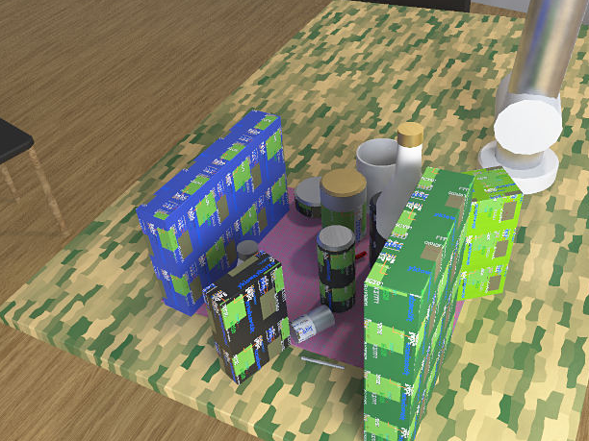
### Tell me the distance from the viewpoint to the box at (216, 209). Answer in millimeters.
About 921 mm

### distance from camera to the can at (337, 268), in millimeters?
About 868 mm

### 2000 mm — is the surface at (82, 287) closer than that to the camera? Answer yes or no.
Yes

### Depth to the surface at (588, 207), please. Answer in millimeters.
About 1080 mm

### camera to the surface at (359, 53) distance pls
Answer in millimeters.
About 1585 mm

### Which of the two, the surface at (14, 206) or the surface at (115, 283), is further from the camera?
The surface at (14, 206)

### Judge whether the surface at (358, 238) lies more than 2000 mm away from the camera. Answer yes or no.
No

